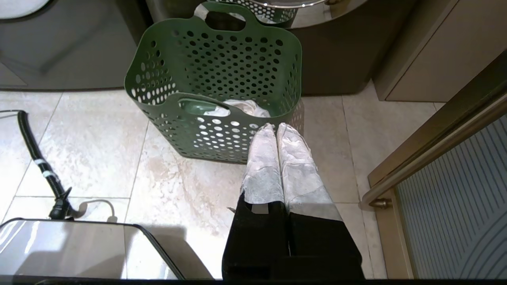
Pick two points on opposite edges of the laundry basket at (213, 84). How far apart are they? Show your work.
Real span ≈ 39.0 cm
Endpoints: (153, 123), (291, 34)
Span in the image = sqrt((291 - 153)^2 + (123 - 34)^2) = 164 px
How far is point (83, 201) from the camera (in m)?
0.717
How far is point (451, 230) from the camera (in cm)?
46.2
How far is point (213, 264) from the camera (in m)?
0.646
